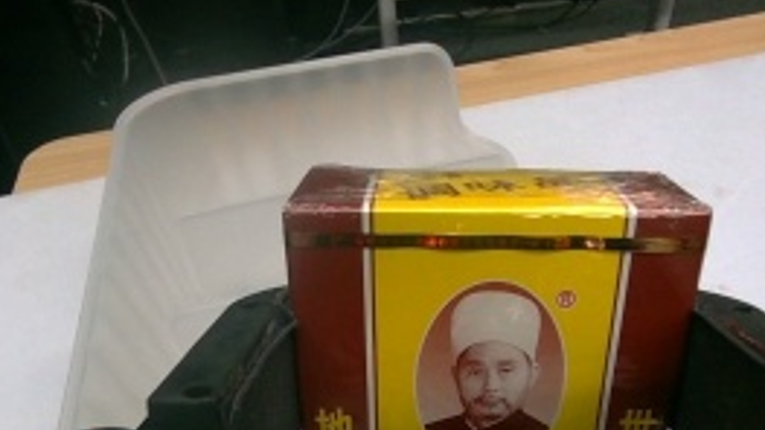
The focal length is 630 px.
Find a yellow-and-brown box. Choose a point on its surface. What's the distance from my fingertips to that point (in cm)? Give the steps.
Where the fingertips would meet: pixel (478, 338), depth: about 11.4 cm
Yellow-and-brown box: pixel (495, 286), depth: about 8.6 cm
Ahead = object depth - fingertip depth = 8.6 - 11.4 = -2.8 cm
Right of the fingertips: about 0.0 cm
Down from the fingertips: about -0.9 cm
Straight-line distance = sqrt(ahead^2 + right^2 + down^2) = sqrt((-2.8)^2 + 0.0^2 + (-0.9)^2) = 2.9 cm
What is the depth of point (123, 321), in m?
0.17
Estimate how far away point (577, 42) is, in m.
1.78
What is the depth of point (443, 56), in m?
0.25
